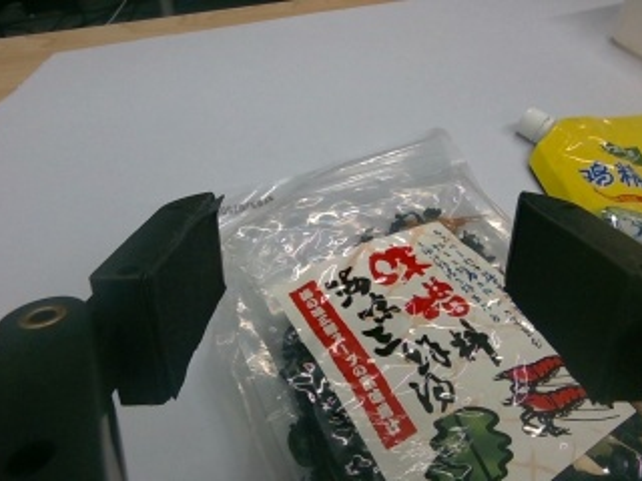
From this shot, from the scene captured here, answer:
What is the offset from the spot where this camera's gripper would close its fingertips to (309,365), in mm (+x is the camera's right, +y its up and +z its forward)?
(-13, -54, 64)

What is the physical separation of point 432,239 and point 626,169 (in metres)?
0.166

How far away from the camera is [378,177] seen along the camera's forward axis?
0.276 metres

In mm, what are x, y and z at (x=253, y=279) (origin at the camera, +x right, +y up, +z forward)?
(-34, -20, 221)

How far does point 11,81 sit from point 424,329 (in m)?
0.366

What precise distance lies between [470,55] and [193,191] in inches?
11.22

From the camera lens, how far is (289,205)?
0.256 m

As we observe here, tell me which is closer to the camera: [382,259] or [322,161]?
[382,259]

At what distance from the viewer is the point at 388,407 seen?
15.6 cm

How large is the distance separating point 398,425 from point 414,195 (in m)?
0.152

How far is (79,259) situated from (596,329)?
0.736 feet

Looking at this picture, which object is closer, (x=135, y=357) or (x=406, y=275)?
(x=135, y=357)

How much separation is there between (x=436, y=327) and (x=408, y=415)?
1.61 inches

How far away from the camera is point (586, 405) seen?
160 mm

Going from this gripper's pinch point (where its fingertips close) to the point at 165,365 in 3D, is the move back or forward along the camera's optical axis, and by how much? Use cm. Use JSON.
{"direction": "back", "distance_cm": 2.9}

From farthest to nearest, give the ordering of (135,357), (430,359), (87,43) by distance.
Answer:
(87,43) → (430,359) → (135,357)

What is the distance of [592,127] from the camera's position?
12.18 inches

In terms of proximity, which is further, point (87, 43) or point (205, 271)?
point (87, 43)

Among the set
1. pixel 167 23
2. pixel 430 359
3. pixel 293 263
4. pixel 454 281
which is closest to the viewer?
pixel 430 359

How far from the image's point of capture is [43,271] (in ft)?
0.709

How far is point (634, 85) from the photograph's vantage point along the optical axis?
37.8 centimetres

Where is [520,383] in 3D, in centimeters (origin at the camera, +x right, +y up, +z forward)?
(7.7, -5.5, 16.5)

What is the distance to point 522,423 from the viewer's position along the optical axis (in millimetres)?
153

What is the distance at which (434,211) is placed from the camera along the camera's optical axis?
0.258 metres

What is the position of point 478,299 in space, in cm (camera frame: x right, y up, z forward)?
(7.1, -2.6, 19.2)

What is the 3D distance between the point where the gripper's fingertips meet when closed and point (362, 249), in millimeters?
106

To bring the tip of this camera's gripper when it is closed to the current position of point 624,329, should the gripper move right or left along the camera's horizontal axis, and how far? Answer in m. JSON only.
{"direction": "right", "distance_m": 0.044}
